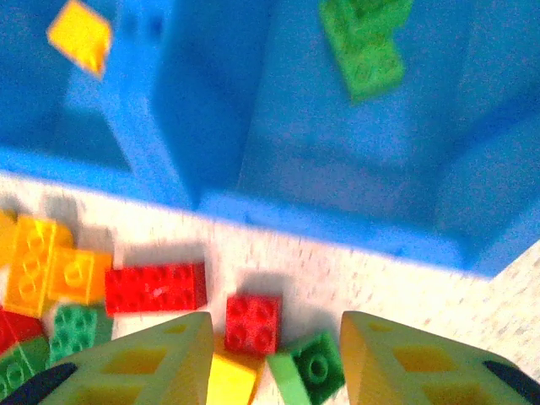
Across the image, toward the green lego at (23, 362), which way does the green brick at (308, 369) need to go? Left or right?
left
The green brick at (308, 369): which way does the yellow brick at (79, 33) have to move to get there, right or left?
right
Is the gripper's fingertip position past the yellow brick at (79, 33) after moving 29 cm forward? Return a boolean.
true
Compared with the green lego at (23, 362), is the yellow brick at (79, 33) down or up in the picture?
up
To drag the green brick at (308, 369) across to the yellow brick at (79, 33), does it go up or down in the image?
up
